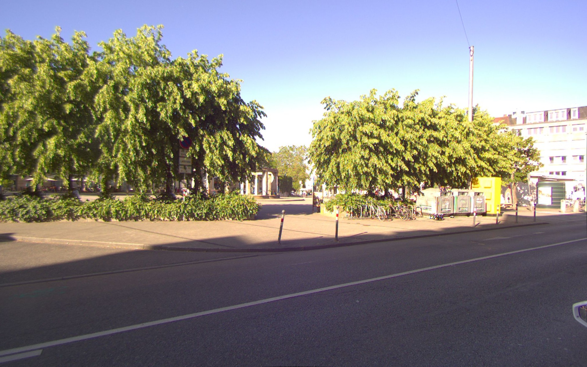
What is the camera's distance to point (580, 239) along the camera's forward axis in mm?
9568

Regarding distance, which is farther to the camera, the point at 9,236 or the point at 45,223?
the point at 45,223

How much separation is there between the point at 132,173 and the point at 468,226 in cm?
1469

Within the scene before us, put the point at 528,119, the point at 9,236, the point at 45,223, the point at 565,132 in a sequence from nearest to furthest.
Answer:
the point at 9,236, the point at 45,223, the point at 565,132, the point at 528,119

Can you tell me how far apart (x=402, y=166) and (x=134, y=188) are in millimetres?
13317

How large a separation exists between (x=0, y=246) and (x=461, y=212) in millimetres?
20463

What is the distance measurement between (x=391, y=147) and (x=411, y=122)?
8.43 ft

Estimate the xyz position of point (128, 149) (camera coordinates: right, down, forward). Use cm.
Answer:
(-645, -136, 1164)

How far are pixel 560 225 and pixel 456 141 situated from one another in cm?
674

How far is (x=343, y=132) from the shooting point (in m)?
16.0

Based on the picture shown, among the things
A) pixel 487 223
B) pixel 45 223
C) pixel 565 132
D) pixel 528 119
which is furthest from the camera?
pixel 528 119

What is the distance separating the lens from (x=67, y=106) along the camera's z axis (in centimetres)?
1124

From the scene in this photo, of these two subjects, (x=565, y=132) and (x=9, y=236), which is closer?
(x=9, y=236)

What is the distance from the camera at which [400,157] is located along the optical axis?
17157mm

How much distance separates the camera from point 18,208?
1173cm

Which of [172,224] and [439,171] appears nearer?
[172,224]

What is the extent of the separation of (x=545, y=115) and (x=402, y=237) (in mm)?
78754

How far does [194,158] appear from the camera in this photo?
13.9m

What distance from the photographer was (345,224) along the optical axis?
41.5 ft

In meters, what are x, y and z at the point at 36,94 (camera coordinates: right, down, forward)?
(-9.31, -3.12, 10.80)

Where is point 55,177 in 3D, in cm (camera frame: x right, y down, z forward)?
(-984, -32, 1231)

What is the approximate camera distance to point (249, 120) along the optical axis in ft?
49.6

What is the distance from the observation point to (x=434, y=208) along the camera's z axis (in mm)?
16918
